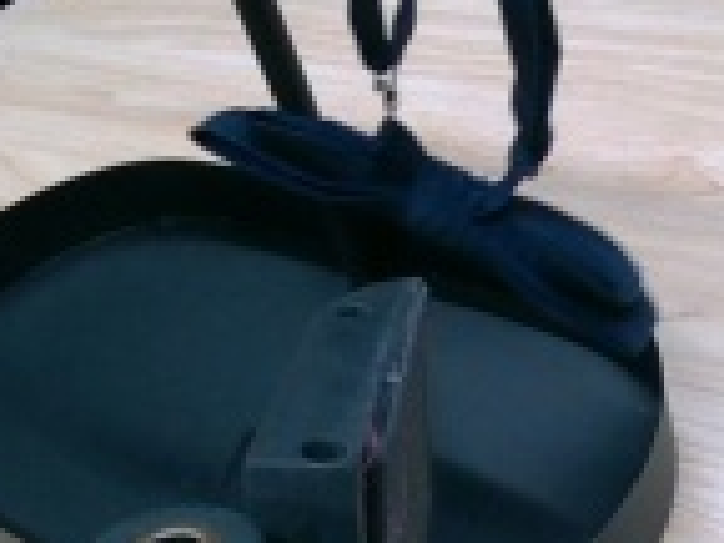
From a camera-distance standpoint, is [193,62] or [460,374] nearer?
[460,374]

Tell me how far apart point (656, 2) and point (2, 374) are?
1.039 ft

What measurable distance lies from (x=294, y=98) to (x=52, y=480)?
0.144m

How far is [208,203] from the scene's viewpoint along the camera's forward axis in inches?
17.46

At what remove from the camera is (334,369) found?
0.292 feet

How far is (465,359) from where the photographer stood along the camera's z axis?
34.2 centimetres

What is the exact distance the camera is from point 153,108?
55.4 cm

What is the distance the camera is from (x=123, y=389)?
38.6 cm

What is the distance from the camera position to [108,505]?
344 mm

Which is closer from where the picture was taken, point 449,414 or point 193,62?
point 449,414

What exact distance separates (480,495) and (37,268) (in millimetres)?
238

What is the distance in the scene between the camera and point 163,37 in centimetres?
61.6

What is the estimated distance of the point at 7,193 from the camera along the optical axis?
20.81 inches

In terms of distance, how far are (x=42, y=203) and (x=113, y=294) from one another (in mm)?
50

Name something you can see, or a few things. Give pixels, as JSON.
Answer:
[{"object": "bow tie", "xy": [429, 193]}]

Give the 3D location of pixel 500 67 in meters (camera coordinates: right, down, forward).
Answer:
(0.062, -0.090, 0.484)

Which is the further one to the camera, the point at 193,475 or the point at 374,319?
the point at 193,475

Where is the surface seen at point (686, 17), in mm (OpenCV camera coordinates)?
(143, -112, 472)
